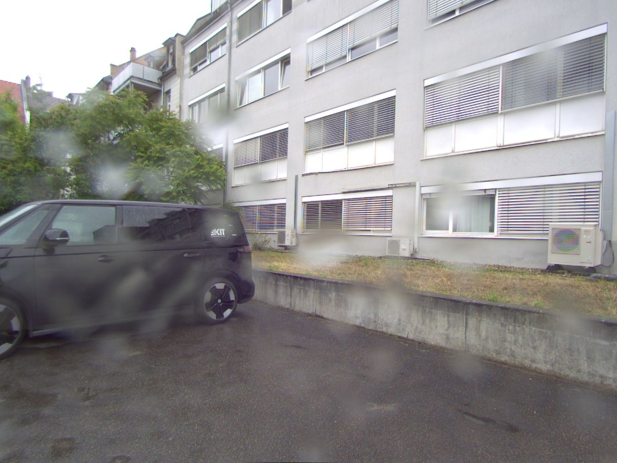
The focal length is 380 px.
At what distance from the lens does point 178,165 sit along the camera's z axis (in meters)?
15.3

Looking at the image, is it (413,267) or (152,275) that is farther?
(413,267)

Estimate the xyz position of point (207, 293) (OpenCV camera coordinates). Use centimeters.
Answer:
(-164, 96, 609)

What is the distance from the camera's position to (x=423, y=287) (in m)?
5.77

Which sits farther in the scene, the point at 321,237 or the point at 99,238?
the point at 321,237

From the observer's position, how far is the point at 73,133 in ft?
51.2

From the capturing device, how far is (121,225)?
5.00 meters

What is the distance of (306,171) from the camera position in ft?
49.7

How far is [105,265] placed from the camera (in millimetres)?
4947

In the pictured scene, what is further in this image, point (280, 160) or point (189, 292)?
point (280, 160)

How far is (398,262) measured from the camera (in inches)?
382

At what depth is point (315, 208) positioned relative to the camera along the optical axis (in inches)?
578

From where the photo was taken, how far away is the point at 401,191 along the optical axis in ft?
39.0

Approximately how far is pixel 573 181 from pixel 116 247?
9.46 meters

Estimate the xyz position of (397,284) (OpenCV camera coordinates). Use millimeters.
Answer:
(1386, 795, 5958)

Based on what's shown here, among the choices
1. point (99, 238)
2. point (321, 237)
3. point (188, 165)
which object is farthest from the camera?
point (188, 165)

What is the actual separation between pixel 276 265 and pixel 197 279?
2.59 m

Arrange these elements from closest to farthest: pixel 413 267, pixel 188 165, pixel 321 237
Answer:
pixel 413 267, pixel 321 237, pixel 188 165

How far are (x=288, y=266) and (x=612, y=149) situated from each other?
723 centimetres

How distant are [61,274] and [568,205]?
34.2 ft

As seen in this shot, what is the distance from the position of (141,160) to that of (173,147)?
2.02 m

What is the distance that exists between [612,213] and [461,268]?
3.41 metres

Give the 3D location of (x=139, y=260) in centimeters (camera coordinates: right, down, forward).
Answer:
(-239, 40, 528)
